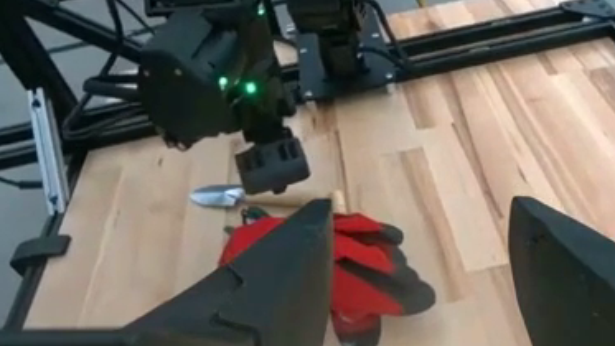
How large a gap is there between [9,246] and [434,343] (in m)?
1.84

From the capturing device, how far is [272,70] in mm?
447

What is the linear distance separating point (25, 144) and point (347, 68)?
449 mm

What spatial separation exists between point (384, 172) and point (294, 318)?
53.0 centimetres

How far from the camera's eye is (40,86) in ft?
2.21

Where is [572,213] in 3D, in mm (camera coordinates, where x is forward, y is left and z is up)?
(495, -258, -40)

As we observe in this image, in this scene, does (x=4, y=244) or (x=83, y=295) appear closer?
(x=83, y=295)

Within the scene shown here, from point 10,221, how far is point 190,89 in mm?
1922

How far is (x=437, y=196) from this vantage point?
55.1 cm

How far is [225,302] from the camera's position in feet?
0.21

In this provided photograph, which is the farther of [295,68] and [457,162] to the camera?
[295,68]

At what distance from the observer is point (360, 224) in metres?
0.45

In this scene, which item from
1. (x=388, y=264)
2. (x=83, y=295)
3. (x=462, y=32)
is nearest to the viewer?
(x=388, y=264)

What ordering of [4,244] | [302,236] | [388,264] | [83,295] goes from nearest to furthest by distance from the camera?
[302,236] < [388,264] < [83,295] < [4,244]

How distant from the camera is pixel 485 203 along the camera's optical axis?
530 millimetres

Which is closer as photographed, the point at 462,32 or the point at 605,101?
the point at 605,101

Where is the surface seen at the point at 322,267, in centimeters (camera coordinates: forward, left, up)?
(8.8, -0.3, -1.5)

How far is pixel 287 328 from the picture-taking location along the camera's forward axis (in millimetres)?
69

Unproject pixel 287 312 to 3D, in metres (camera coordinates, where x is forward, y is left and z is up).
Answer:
(0.069, 0.002, -0.017)

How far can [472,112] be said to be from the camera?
2.055 ft

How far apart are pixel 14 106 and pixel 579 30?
2.57 meters

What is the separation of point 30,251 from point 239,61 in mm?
379

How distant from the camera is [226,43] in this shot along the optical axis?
37.7cm
